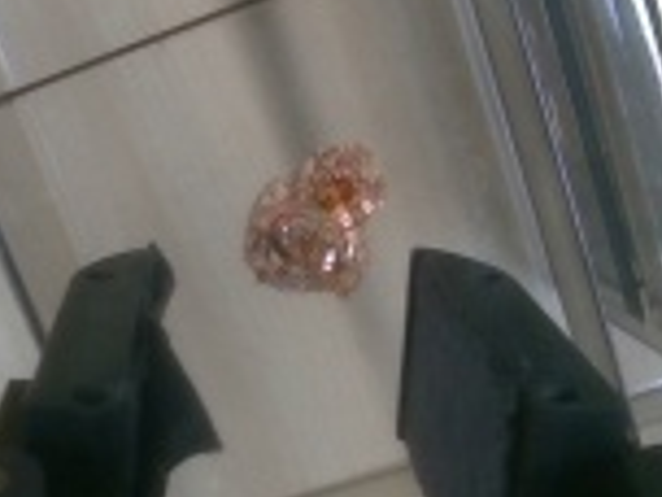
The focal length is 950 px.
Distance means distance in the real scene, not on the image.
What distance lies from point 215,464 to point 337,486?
0.03m

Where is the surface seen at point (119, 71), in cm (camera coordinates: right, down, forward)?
(-4.4, -3.6, 19.2)

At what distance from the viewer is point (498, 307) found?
0.304 ft

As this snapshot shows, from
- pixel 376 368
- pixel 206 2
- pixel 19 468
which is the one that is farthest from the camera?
pixel 376 368

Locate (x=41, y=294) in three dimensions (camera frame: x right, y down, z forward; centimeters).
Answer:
(-6.3, 1.0, 20.0)

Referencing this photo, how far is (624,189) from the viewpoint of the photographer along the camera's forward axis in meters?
0.21

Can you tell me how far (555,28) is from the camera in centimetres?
20.4

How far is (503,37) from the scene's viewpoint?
0.20m

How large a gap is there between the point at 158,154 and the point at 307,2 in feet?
0.14

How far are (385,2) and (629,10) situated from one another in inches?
1.99

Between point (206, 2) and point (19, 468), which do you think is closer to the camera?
point (19, 468)

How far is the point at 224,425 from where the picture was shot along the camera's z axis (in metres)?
0.21

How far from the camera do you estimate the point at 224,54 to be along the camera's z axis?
19.5 cm

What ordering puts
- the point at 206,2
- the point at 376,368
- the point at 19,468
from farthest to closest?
1. the point at 376,368
2. the point at 206,2
3. the point at 19,468

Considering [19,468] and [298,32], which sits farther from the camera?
[298,32]

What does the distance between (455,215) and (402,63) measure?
3.5 cm

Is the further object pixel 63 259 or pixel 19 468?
pixel 63 259

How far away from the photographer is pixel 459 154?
208mm

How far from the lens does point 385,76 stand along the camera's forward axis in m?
0.20

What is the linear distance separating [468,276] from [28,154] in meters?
0.12

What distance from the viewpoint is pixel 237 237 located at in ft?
0.67

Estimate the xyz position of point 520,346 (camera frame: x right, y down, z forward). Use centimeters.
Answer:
(1.6, 0.9, 8.5)
